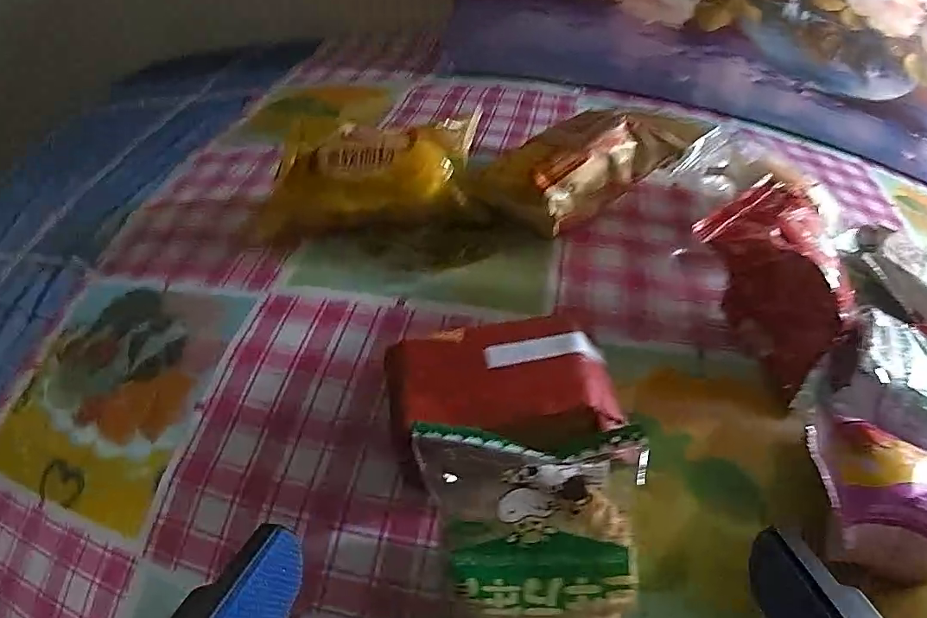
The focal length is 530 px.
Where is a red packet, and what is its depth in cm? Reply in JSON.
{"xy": [508, 380], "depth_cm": 16.0}
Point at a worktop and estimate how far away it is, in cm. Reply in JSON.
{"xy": [318, 372], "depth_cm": 18.8}
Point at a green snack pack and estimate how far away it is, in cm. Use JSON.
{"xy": [538, 553], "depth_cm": 12.3}
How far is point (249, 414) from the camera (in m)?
0.17
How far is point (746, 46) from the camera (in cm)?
33.1
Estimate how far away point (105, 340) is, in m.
0.19
